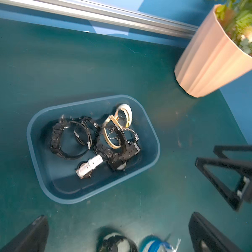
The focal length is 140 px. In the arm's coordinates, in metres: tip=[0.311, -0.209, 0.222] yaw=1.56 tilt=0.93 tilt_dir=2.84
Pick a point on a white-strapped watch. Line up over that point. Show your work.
White-strapped watch: at (88, 166)
Spot straight below the gripper: (79, 203)
Gap right in the image ≈ 0.002 m
Gap up in the image ≈ 0.056 m
Image right, in the arm's axes = (cos(yaw), sin(yaw)) = (cos(1.56), sin(1.56)) = (0.011, 1.000)
Image up, in the arm's axes = (-sin(yaw), cos(yaw)) = (-1.000, 0.011)
Move = gap right × image right + gap up × image up = 0.002 × (0.011, 1.000) + 0.056 × (-1.000, 0.011) = (-0.056, 0.003) m
Goal = tip + move = (0.311, -0.209) + (-0.056, 0.003) = (0.255, -0.206) m
Distance to move = √((-0.056)² + 0.003²) = 0.056 m
Already lined up (within 0.02 m)? 0.056 ≥ 0.02, so no
